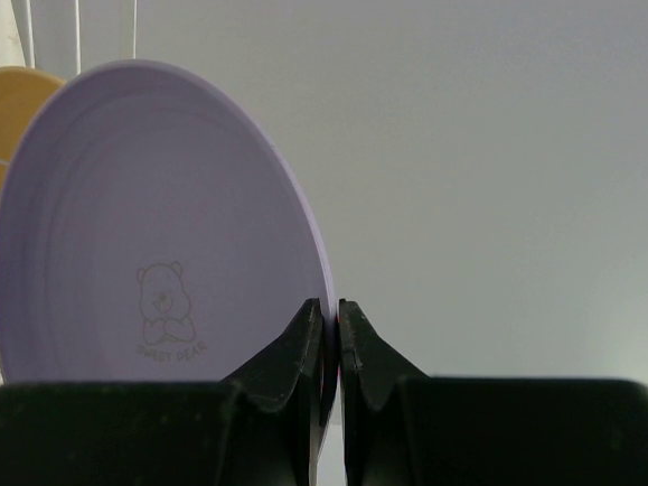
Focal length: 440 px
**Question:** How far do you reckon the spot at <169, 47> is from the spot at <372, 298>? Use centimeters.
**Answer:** 33.1 centimeters.

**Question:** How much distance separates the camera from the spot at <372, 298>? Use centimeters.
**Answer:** 51.8 centimeters.

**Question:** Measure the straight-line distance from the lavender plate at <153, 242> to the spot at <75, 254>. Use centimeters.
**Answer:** 4.2 centimeters.

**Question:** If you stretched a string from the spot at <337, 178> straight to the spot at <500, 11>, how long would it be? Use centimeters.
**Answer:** 19.6 centimeters.

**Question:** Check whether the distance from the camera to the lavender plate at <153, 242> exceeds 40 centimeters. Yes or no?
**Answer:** No.

